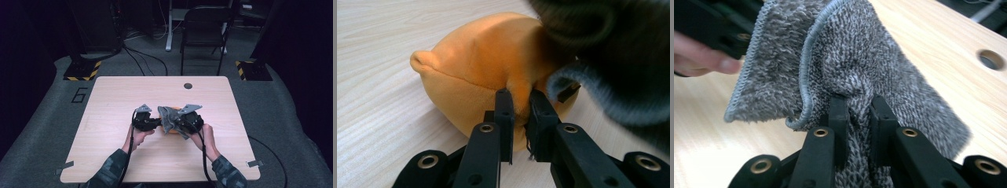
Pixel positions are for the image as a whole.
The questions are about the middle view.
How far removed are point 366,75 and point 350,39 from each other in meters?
0.06

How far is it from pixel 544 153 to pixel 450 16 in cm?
28.3

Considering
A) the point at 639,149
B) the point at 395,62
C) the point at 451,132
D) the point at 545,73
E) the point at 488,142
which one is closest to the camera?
the point at 488,142

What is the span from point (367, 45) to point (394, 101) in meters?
0.09

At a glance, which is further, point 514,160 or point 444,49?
point 514,160

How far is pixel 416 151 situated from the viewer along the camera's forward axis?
14.8 cm

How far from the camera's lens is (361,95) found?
0.533 feet

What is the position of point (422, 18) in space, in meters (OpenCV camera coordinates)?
(-0.126, -0.117, 0.261)

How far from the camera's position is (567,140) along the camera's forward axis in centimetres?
6.4

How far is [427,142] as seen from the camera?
0.15 metres

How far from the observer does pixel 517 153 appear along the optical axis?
0.580 ft

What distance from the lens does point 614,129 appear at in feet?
0.80

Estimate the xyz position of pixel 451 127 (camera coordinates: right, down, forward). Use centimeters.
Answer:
(-5.2, 3.4, 17.2)

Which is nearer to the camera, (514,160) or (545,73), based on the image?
(545,73)

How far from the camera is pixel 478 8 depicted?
33.3cm

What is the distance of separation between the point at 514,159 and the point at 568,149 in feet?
0.40

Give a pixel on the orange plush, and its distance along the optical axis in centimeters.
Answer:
(487, 66), 12.2 centimeters

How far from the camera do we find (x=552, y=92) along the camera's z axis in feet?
0.34
